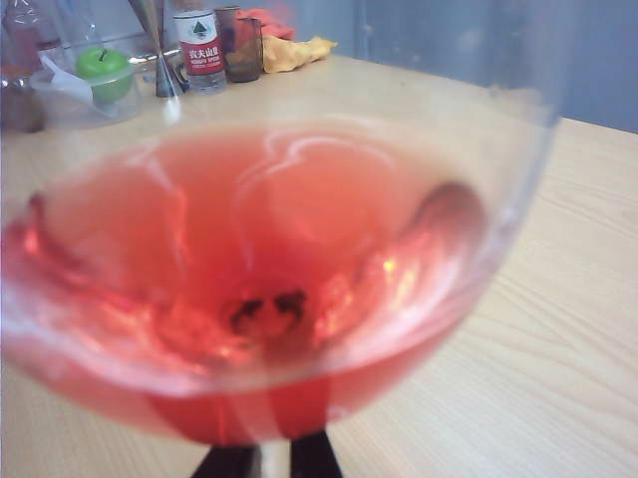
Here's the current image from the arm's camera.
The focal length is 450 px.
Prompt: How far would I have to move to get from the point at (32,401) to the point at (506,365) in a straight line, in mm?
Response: about 293 mm

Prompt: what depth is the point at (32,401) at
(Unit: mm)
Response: about 283 mm

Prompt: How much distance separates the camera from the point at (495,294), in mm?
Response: about 326 mm

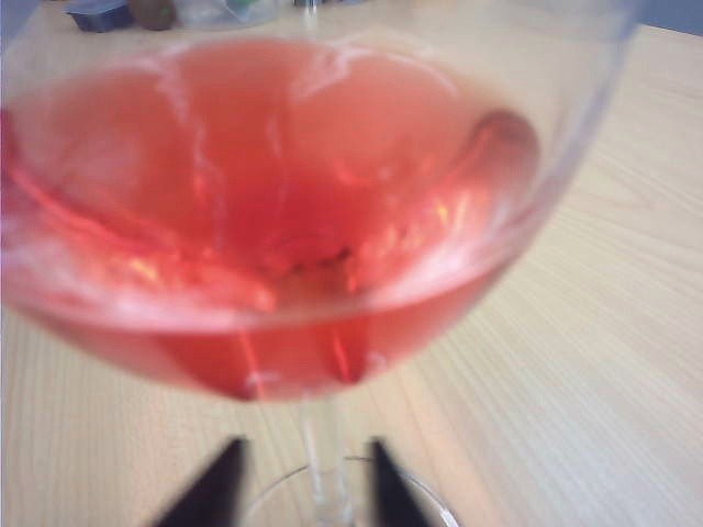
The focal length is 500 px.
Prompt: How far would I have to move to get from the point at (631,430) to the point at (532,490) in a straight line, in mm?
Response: about 44 mm

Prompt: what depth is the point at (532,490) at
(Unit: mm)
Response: about 160 mm

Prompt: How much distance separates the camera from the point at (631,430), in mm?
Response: about 174 mm

